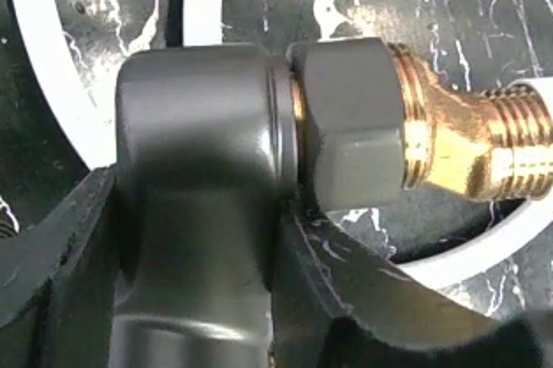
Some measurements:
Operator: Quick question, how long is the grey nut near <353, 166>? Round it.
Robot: Around 3 cm
